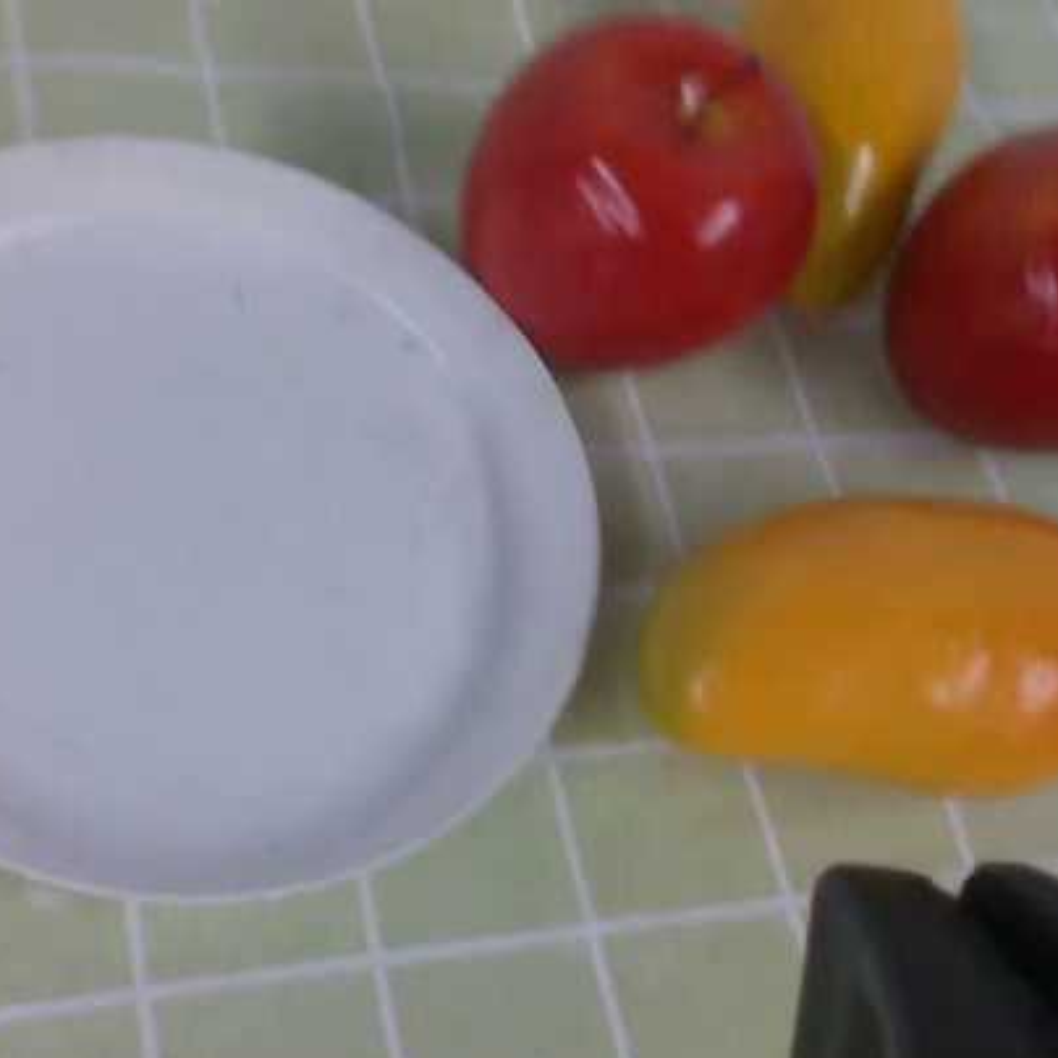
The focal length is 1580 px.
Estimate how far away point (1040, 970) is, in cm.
9.2
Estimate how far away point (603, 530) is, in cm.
37.6
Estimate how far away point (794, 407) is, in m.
0.41
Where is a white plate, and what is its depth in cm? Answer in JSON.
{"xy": [150, 504], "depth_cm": 34.5}
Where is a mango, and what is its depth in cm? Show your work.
Pixel: (917, 642)
Endpoints: (882, 781), (929, 499)
Size in the image = sqrt((929 - 882)^2 + (781 - 499)^2) = 286 px
Actual size: about 6.0 cm
Distance = focal length * actual size / size in the image = 1580 * 6.0 / 286 = 33.1 cm
